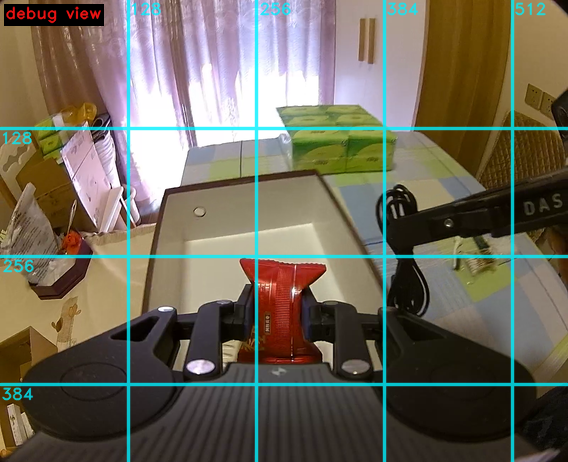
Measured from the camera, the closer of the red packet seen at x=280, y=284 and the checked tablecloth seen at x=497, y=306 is the red packet.
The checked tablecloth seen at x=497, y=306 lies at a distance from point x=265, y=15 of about 1.593 m.
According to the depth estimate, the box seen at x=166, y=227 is 0.358 m from the camera.
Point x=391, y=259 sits 0.430 m from the camera.
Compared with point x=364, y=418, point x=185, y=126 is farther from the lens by 1.398 m.
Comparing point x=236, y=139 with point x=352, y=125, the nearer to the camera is point x=352, y=125.
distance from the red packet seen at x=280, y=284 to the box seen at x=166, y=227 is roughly 0.286 m
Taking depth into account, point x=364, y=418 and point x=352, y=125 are 0.660 m apart.
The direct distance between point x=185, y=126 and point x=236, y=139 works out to 0.340 m.
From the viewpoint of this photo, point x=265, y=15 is 1.118 m away.
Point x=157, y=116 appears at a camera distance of 1.354 m.
